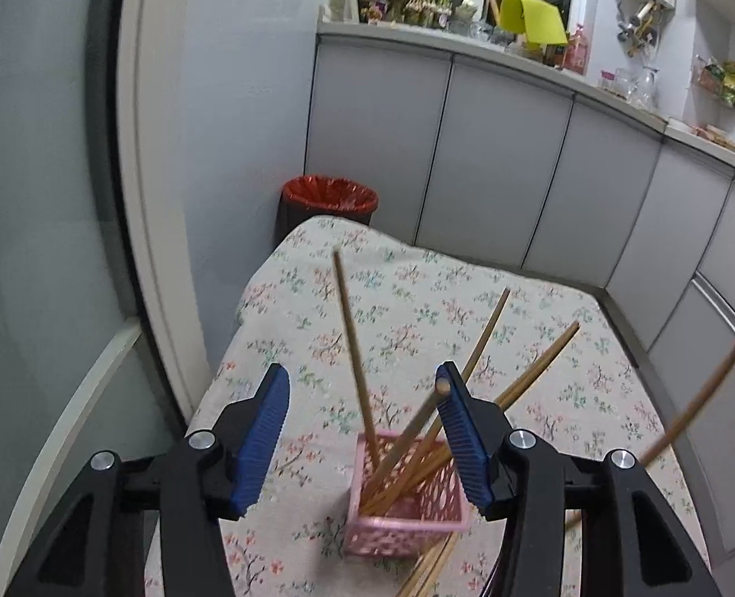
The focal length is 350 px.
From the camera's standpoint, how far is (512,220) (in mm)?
1086

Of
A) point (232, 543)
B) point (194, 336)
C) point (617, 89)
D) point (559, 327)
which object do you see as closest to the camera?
point (232, 543)

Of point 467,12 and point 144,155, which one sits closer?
point 144,155

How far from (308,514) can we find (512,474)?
0.840ft

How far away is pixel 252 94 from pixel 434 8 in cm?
115.2

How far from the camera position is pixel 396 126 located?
96.1 cm

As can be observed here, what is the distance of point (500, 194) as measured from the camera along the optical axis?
104.3cm

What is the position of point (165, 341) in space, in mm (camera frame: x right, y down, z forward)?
(-174, 39, 268)

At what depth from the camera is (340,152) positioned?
102.8 cm

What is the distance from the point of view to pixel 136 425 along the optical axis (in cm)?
24.3

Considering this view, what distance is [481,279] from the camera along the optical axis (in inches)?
23.90

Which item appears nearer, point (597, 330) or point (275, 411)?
point (275, 411)

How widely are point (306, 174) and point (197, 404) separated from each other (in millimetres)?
900

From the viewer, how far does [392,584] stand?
217mm

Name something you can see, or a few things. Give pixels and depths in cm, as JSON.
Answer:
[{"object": "pink basket", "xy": [407, 508], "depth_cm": 27.6}]

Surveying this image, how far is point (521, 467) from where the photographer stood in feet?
0.230

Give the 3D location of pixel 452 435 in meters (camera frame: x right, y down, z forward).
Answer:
(0.025, 0.041, 0.098)

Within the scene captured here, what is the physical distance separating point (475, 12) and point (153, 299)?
1695 mm
